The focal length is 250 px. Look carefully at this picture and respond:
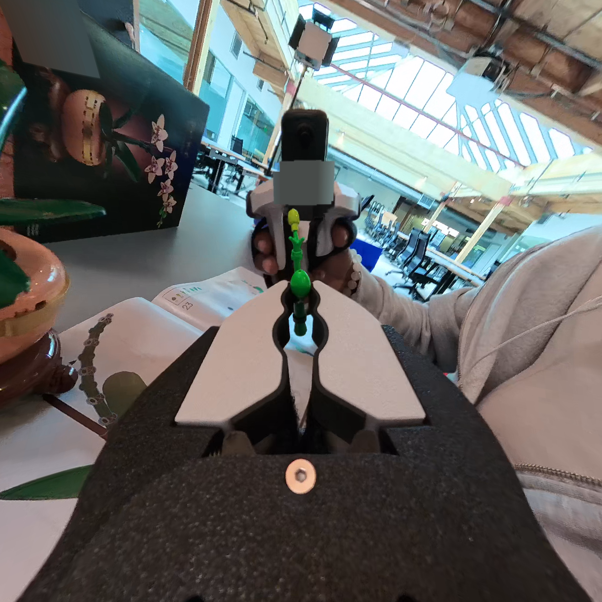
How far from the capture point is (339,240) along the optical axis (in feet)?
0.61

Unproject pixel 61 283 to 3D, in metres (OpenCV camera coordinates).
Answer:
(-0.113, -0.008, 0.119)

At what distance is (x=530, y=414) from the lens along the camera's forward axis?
214 millimetres

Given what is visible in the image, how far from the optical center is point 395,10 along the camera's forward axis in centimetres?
311.5

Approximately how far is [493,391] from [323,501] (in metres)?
0.30

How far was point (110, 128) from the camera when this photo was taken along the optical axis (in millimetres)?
249

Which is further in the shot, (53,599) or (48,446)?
(48,446)

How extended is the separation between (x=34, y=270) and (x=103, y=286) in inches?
5.30

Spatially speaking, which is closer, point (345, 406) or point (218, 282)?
point (345, 406)

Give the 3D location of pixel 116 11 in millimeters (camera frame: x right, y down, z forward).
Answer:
(-236, -370, 323)

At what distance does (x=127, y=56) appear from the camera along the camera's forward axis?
23.1cm

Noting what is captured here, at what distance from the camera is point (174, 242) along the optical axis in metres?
0.38

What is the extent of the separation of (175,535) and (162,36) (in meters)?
6.10

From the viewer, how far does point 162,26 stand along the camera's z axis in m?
3.90

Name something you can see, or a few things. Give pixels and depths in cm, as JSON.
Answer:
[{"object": "open instruction booklet", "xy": [140, 329], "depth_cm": 19.7}]

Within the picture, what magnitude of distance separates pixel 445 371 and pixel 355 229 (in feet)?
1.00

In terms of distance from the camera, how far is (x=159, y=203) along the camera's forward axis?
36.4 centimetres

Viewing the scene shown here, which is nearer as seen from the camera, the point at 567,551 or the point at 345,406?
the point at 345,406
